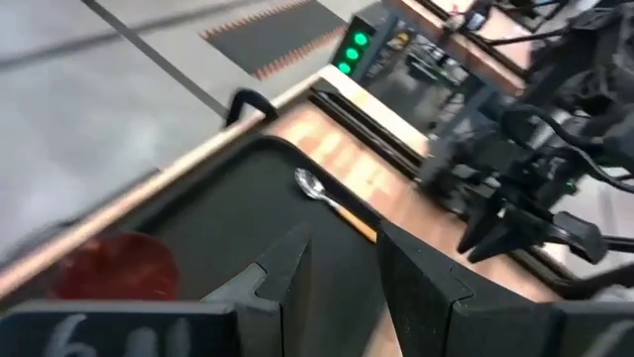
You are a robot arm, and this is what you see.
The side of the gripper that the red cup is on is the left.
The fingertips would come level with the red cup after a forward move of 15.5 cm.
The up/down offset of the red cup from the tool axis, in the end effector's frame, is 12.2 cm down.
